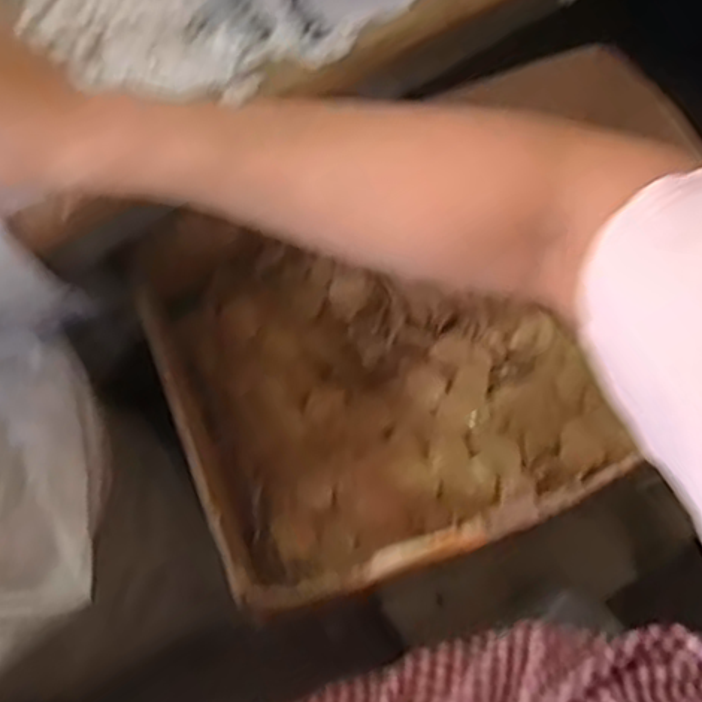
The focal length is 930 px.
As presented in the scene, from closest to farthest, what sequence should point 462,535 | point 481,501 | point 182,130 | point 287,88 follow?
point 182,130
point 287,88
point 462,535
point 481,501

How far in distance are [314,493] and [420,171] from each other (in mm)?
399

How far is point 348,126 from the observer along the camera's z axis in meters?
0.373

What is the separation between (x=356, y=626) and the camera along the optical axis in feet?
3.155

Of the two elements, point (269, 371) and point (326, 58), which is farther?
point (269, 371)

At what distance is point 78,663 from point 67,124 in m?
0.535

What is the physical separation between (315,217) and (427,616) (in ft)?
1.578

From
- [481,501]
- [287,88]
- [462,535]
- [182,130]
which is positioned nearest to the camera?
[182,130]

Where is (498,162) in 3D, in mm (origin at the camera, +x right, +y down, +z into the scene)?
(58, -74, 359)

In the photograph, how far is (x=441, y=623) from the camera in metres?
0.783

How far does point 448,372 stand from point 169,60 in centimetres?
33.5

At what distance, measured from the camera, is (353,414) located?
75.7 cm

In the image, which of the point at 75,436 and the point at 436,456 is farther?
the point at 436,456

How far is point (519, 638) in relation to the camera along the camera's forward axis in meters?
0.549

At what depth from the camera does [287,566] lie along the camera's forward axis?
688 mm

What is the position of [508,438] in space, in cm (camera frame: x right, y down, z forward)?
(11.6, 6.3, 71.1)

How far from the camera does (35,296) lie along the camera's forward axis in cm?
51.6

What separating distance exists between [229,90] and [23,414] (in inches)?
10.71

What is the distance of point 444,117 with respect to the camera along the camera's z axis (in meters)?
0.364

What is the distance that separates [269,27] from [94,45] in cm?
11.1

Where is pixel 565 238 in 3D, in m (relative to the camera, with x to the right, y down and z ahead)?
(0.083, -0.044, 0.361)

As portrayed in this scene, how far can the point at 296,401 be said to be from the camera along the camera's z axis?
761 mm

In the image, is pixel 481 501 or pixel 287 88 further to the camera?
pixel 481 501
